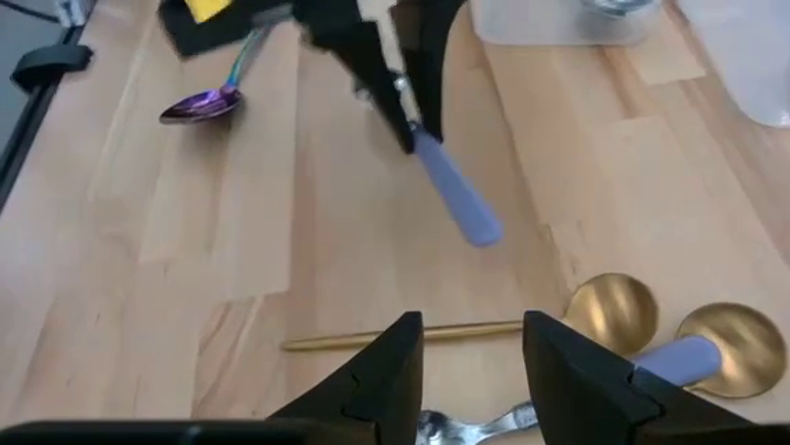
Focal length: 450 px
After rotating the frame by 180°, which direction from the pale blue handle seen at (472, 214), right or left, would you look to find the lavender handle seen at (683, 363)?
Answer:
left
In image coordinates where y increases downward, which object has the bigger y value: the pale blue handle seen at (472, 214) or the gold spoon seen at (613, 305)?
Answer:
the gold spoon
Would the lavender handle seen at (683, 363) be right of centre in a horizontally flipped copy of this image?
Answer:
no
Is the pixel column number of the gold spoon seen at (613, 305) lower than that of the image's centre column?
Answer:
no
